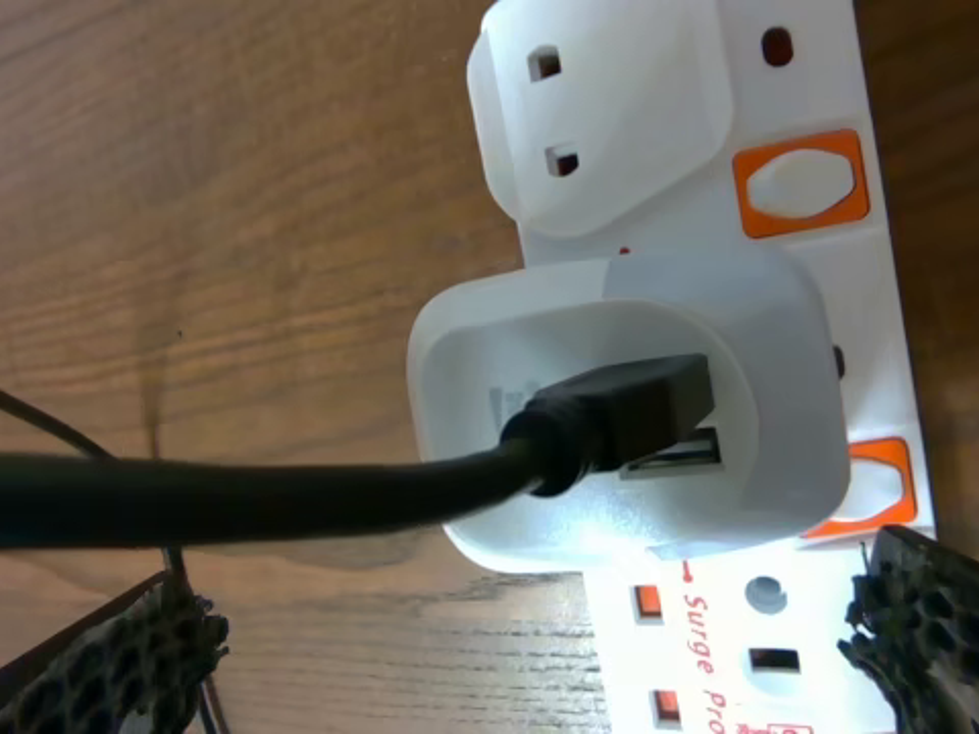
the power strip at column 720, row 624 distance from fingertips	5.3 cm
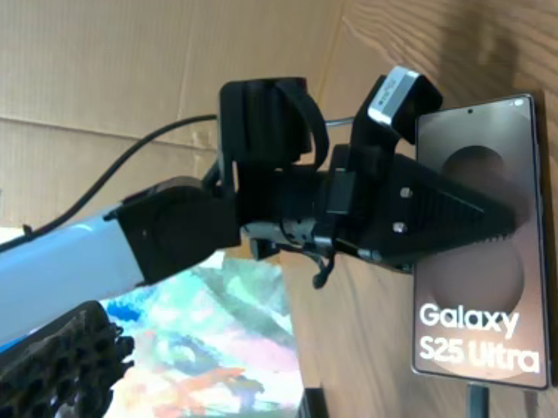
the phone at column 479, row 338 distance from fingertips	20.7 cm
